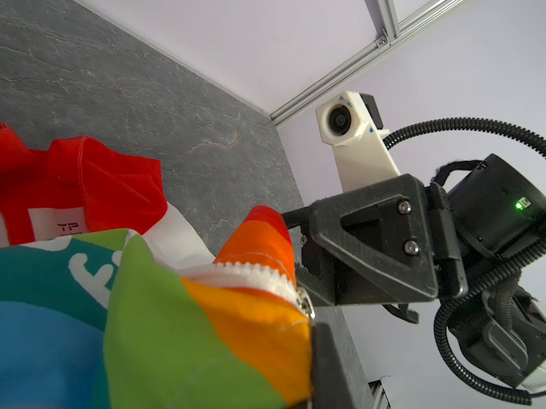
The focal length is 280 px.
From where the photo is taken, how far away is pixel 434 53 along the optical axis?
2.124 ft

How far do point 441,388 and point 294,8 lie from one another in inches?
33.18

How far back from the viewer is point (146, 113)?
415 mm

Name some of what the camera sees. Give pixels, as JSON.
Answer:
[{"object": "metal zipper slider", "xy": [305, 304]}]

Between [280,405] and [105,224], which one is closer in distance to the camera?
[280,405]

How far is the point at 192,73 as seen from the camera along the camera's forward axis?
1.830 feet

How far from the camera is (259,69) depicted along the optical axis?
664mm

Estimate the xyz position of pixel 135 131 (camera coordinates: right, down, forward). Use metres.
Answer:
(-0.179, -0.091, 0.387)

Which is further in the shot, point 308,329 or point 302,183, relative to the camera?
point 302,183

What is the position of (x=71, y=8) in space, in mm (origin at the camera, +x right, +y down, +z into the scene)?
(-260, -241, 381)

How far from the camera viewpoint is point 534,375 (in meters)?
0.214

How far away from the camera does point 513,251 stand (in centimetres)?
19.9

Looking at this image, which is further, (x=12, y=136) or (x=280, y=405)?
(x=12, y=136)

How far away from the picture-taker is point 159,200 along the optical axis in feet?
0.998

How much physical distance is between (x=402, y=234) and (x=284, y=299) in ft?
0.310

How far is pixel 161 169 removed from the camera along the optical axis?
398mm

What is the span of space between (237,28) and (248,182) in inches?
11.27

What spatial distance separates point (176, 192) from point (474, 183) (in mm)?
351
